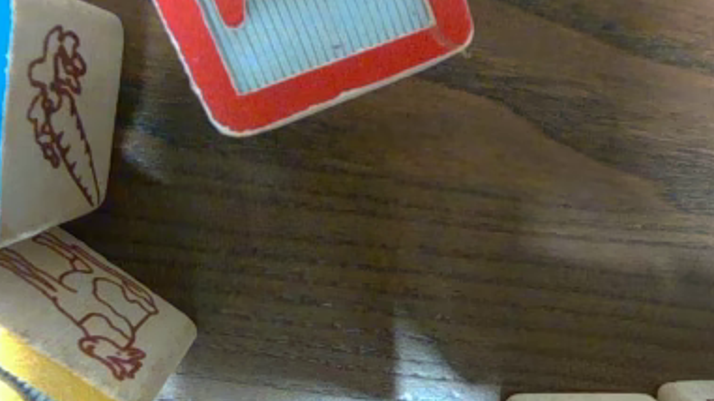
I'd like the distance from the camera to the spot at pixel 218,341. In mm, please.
about 103 mm
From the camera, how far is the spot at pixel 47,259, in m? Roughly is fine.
about 0.09 m
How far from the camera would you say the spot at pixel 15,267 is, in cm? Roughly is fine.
about 8 cm
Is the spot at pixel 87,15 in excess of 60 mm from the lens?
yes
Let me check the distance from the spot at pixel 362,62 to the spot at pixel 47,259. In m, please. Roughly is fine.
about 0.05 m
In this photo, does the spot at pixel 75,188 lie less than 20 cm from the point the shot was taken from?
yes
